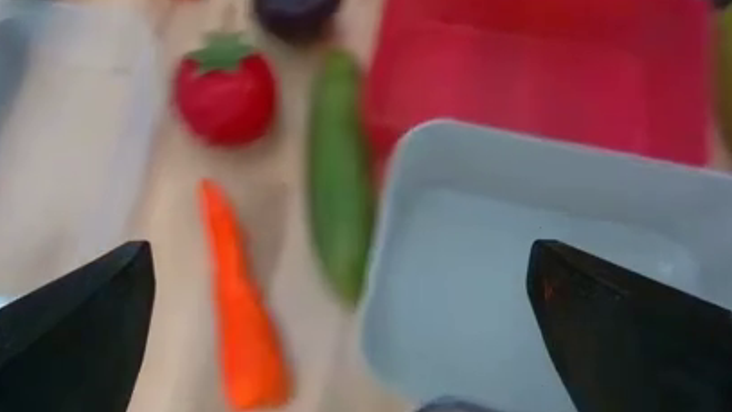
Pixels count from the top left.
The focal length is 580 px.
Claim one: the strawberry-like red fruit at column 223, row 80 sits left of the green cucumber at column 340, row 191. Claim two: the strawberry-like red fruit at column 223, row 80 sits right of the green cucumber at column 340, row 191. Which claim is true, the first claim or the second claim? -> the first claim
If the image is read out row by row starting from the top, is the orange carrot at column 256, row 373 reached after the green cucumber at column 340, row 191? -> yes
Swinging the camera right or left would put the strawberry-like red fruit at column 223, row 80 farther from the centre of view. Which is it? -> right
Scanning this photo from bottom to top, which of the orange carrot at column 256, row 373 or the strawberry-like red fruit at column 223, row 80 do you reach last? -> the strawberry-like red fruit
